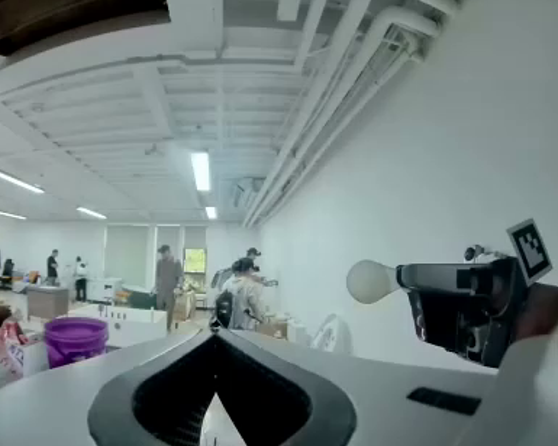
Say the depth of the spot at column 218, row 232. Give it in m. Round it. Approximately 4.6 metres
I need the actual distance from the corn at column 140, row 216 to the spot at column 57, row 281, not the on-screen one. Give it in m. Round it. Not in view
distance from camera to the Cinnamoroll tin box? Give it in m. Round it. No Cinnamoroll tin box visible
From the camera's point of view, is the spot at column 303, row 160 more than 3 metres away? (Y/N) N
